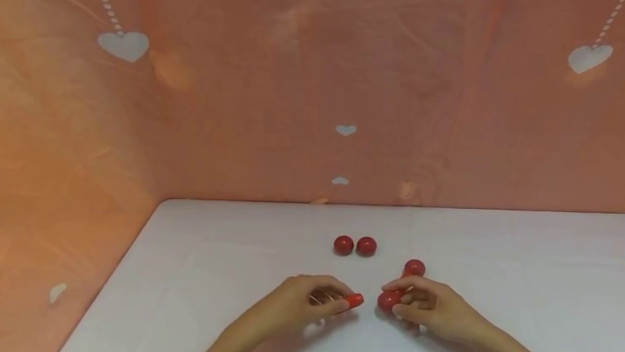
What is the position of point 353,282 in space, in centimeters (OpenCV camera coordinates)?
(6.5, 18.8, 63.0)

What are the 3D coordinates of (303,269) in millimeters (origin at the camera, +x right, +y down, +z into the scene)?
(-14, 173, 663)

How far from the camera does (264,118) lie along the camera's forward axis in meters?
0.614

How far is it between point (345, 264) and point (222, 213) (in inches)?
10.83

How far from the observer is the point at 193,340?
0.578 m

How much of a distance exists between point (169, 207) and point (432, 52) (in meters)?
0.599

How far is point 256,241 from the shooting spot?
2.352 feet

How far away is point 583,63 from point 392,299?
0.451 meters

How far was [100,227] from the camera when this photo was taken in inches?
26.81

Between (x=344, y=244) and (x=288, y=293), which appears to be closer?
(x=288, y=293)

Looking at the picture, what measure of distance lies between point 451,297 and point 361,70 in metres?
0.357

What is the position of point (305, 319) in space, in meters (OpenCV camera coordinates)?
(-0.008, 0.207, 0.519)

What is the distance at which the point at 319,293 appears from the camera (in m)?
0.565

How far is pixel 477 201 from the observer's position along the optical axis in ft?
2.389

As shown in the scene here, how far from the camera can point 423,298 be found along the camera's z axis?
1.893 ft

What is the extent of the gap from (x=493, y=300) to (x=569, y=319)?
0.362 feet

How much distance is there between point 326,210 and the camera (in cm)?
77.4

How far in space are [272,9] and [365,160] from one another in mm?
296

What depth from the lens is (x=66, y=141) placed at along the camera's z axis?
598 millimetres
